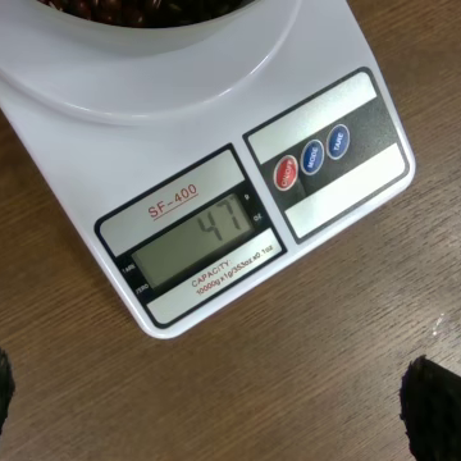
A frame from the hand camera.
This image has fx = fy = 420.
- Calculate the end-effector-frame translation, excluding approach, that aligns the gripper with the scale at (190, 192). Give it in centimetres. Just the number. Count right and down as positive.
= (-1.0, -0.9)
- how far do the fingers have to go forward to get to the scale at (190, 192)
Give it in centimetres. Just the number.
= 9.5
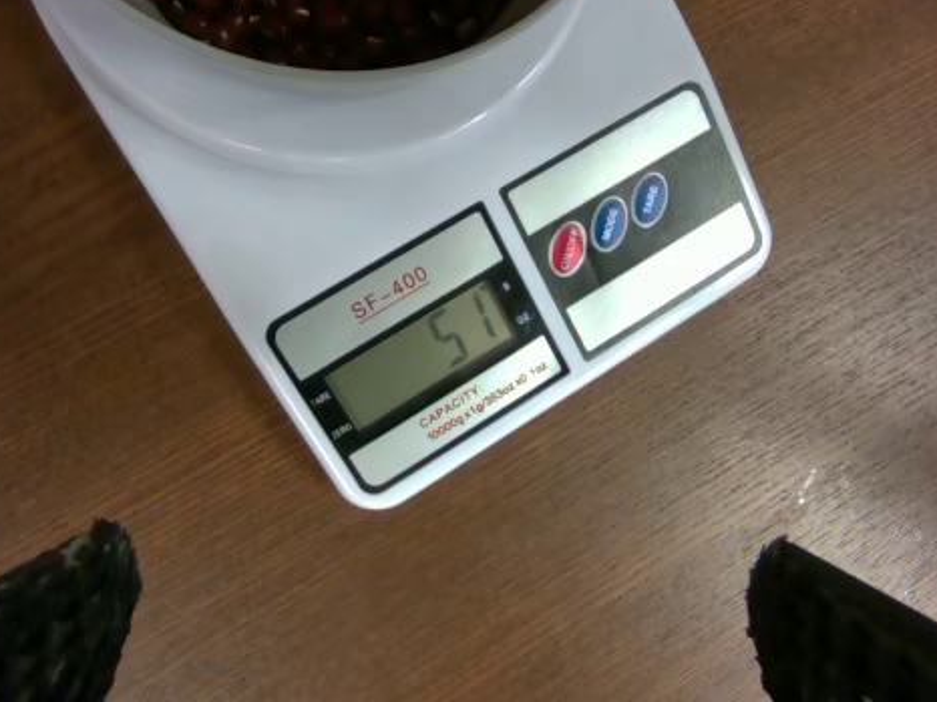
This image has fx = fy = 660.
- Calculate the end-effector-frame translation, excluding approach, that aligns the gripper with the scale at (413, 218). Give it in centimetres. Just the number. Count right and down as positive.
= (-1.1, -2.5)
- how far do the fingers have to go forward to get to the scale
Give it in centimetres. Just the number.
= 10.0
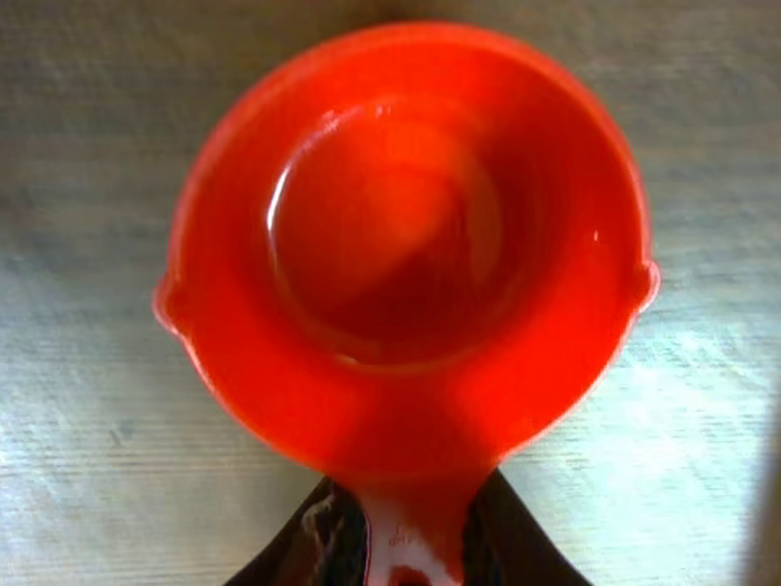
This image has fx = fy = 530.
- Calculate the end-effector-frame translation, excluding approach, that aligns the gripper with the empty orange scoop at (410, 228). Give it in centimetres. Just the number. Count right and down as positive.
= (-0.2, -4.3)
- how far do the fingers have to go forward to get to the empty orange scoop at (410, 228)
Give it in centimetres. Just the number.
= 1.2
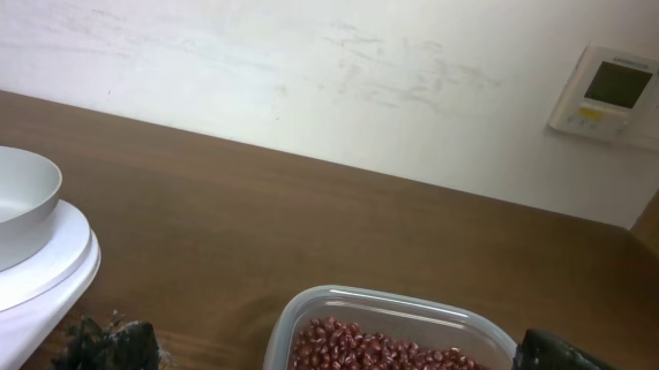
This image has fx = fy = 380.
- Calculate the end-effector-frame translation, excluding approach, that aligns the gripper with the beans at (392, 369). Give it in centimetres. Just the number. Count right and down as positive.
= (+3.2, +11.9)
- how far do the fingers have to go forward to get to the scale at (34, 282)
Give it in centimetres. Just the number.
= 13.3
